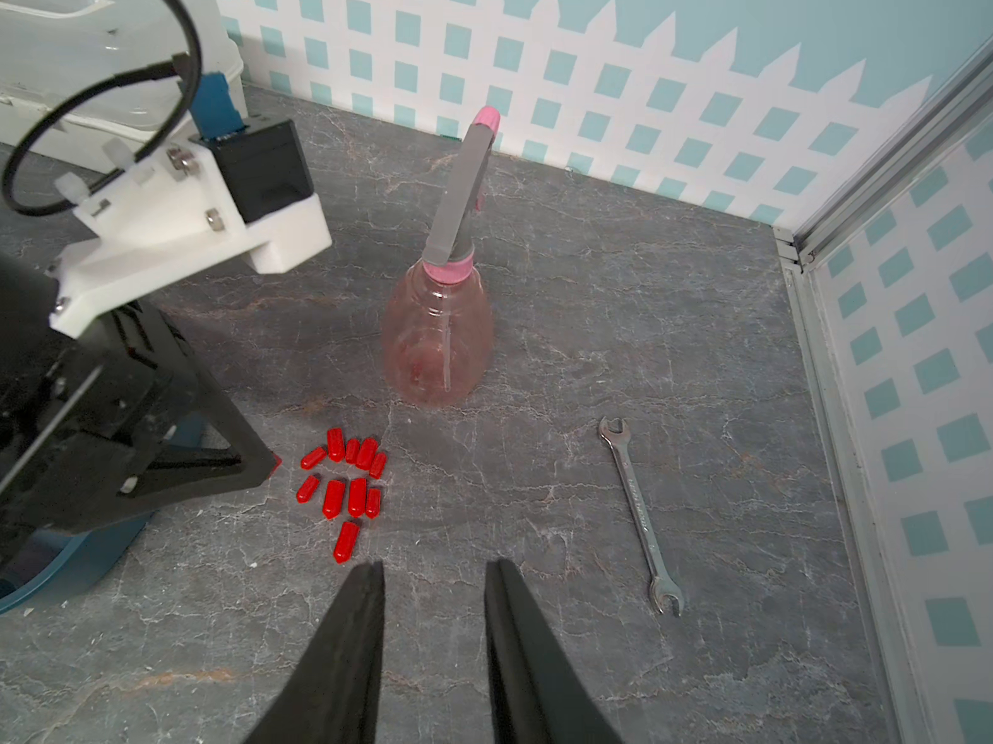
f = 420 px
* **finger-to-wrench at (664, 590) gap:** 10.9 inches
